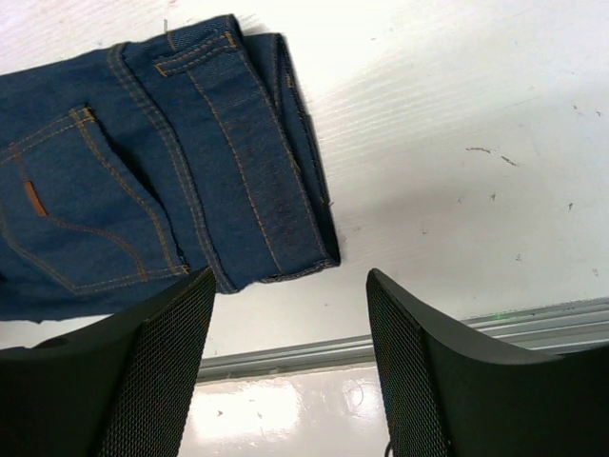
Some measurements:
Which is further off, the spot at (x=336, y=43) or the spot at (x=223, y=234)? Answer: the spot at (x=223, y=234)
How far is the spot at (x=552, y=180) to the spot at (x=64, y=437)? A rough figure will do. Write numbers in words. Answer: twenty-nine centimetres
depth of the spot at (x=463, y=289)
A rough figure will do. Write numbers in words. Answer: thirty centimetres
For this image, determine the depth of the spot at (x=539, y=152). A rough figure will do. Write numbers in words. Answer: twenty-four centimetres
